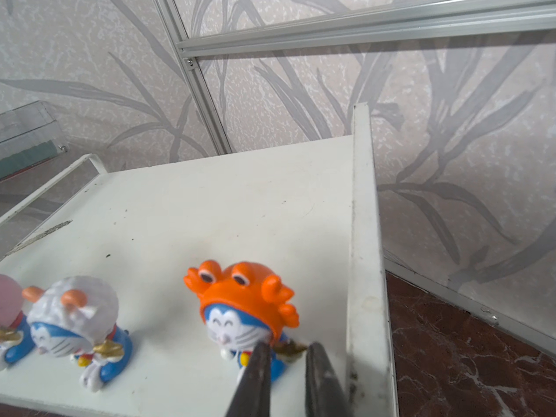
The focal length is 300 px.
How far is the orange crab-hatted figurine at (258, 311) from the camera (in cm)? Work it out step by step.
Physical size ≈ 3.0 cm
Edge pixels: (208, 334), (291, 297)
Apparent size = √((291 − 208)² + (334 − 297)²) = 91 px
Distance from the camera = focal length × physical size / apparent size = 300 × 3.0 / 91 = 9.9 cm
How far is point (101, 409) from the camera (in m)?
0.119
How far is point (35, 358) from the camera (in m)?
0.149
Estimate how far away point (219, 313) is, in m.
0.094
